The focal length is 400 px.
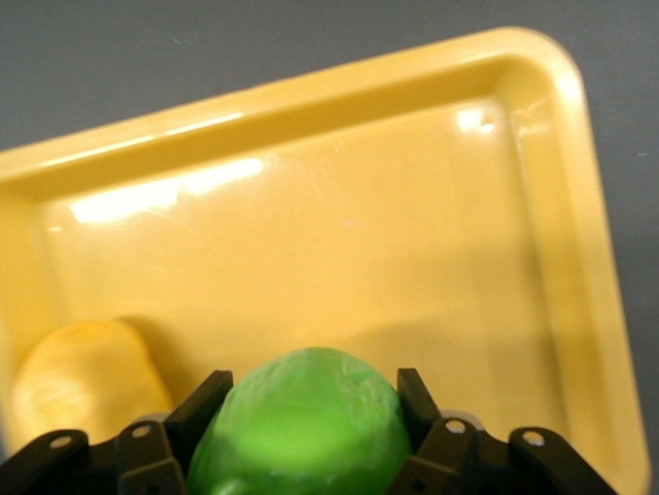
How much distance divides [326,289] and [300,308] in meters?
0.020

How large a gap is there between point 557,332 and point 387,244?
0.360 ft

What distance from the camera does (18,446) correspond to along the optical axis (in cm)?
21.7

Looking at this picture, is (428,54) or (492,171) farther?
(492,171)

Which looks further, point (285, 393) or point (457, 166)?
point (457, 166)

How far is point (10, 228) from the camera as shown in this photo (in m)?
0.229

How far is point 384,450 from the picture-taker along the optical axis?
4.28 inches

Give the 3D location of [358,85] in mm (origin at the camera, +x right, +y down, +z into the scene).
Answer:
(13, -82, 199)

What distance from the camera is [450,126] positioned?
0.223 meters

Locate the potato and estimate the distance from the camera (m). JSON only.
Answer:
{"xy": [87, 376], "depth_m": 0.196}

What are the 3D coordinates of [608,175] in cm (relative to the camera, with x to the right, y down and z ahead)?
(15.6, -4.1, 22.3)

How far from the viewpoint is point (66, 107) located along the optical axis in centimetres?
23.4

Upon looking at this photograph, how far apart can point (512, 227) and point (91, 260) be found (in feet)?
0.814

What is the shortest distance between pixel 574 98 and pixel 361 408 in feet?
0.590

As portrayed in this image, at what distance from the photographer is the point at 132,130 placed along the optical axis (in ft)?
0.669

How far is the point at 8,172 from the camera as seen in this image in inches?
8.21

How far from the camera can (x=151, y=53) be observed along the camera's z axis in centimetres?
22.8

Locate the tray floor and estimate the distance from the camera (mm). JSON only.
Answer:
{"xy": [340, 249], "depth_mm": 230}

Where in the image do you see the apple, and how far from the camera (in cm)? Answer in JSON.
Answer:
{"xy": [299, 434], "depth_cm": 10.4}

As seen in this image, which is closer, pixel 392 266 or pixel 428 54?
pixel 428 54
